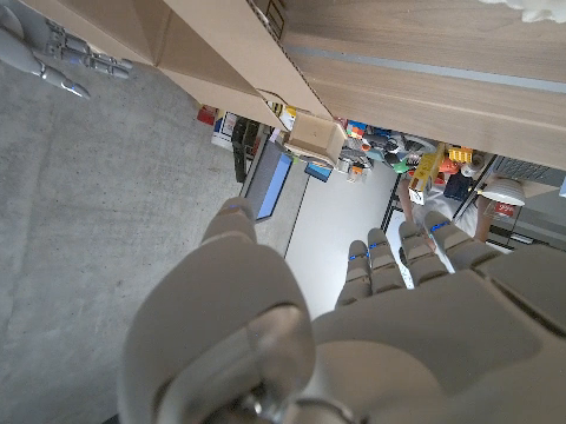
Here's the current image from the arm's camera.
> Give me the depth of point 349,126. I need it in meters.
0.806
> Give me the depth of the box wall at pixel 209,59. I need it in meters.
0.410
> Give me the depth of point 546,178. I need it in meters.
0.657
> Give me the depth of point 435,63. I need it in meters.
0.311
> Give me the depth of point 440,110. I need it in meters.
0.414
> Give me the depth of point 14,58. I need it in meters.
0.453
